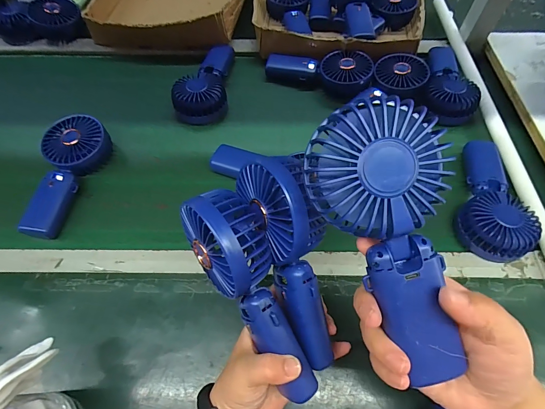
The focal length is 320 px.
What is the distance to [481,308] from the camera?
18.3cm

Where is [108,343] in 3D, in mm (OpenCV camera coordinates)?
(-180, 153, 348)

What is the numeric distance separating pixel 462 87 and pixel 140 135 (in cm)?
51.9

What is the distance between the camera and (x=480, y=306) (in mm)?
183

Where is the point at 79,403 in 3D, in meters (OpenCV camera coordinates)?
(-0.196, 0.203, 0.322)

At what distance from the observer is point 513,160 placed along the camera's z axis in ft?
1.472

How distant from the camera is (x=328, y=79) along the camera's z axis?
20.52 inches

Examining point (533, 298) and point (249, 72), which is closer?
point (533, 298)

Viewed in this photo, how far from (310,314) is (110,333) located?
23.6 cm

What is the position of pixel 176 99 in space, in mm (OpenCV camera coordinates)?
(-150, -165, 495)

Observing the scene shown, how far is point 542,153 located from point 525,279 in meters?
0.206

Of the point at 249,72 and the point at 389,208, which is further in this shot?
the point at 249,72

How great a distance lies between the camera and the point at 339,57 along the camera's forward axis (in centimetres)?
53.9

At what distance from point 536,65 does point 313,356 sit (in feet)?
2.029

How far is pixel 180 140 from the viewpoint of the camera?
510mm

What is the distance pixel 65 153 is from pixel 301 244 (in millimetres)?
388

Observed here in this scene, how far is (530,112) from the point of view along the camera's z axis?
1.596 ft

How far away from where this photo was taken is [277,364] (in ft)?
0.781

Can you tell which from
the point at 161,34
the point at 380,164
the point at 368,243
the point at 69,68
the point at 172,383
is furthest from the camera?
the point at 69,68

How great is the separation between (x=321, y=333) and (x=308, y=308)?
1.12 inches

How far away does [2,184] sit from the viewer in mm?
1207

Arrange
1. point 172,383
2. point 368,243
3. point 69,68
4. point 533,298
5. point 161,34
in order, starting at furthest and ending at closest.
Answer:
1. point 69,68
2. point 161,34
3. point 533,298
4. point 172,383
5. point 368,243

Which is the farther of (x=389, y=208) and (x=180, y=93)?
(x=180, y=93)
